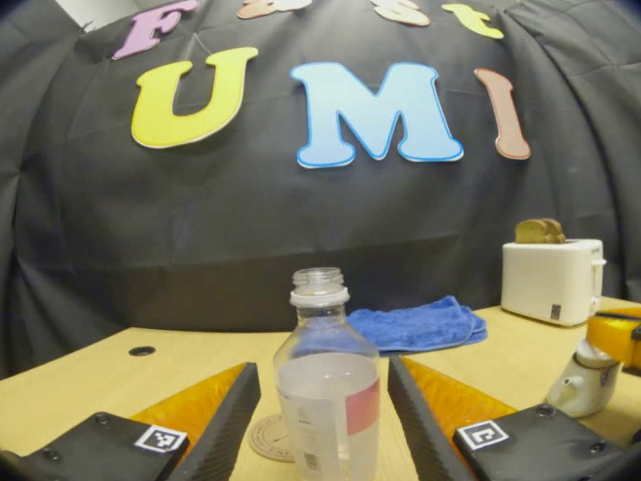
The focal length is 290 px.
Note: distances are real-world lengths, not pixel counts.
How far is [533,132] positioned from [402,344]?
0.76 meters

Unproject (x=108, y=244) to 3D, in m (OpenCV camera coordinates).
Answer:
(-0.526, 0.010, 0.565)

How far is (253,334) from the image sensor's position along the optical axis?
1.936 feet

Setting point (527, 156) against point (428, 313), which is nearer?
point (428, 313)

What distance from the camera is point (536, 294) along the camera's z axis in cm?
44.3

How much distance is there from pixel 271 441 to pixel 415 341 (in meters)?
0.31

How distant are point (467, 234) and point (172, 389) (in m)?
0.67

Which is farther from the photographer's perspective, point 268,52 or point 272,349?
point 268,52

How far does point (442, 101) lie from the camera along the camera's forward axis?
589 mm

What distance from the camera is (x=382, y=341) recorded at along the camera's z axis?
442mm

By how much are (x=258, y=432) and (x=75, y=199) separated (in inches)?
30.54

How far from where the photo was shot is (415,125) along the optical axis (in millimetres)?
580

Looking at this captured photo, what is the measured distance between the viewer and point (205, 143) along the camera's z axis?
1.894ft

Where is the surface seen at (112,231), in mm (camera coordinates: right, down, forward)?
(-514, -25, 566)

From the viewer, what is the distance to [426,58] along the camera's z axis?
59.5 cm

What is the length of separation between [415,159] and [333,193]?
0.20 metres

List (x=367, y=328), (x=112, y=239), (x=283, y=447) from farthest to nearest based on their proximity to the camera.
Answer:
1. (x=112, y=239)
2. (x=367, y=328)
3. (x=283, y=447)

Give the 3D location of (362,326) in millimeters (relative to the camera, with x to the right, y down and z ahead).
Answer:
(77, 180, 496)

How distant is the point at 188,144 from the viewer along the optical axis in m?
0.58

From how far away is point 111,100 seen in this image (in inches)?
22.36

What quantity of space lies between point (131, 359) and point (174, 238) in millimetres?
315

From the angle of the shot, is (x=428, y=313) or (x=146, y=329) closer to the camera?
(x=428, y=313)

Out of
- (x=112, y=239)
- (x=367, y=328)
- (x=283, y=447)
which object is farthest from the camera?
(x=112, y=239)
